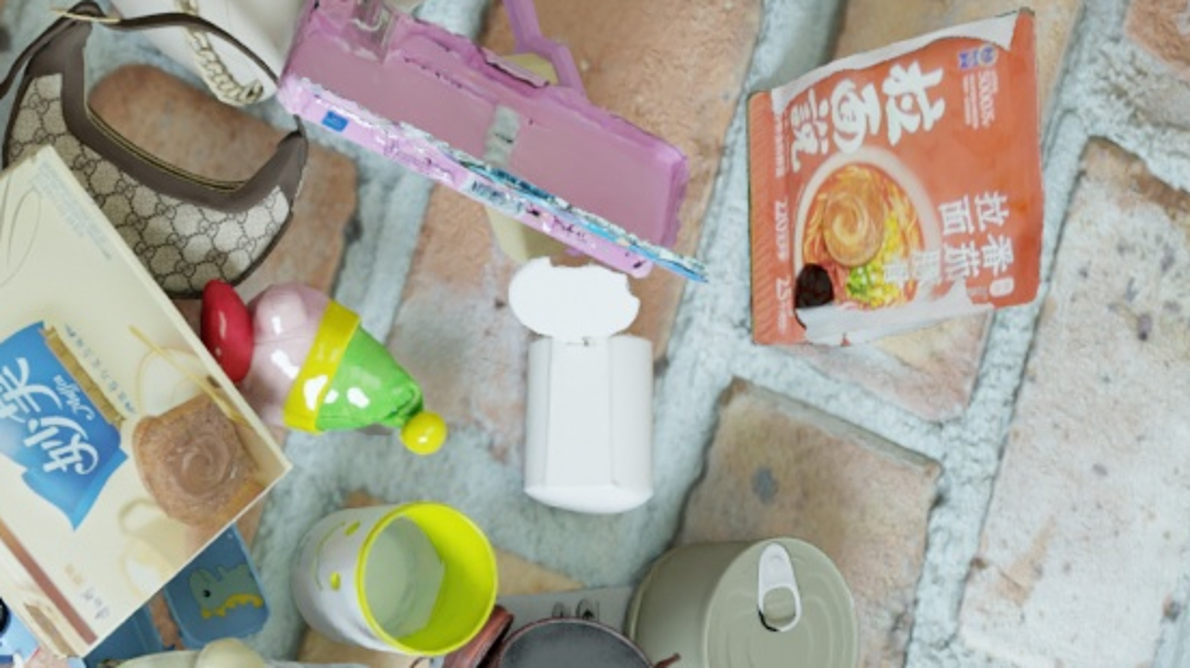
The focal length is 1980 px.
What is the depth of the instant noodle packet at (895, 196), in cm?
116.5
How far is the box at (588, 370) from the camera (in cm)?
113.0
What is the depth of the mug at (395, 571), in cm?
109.5
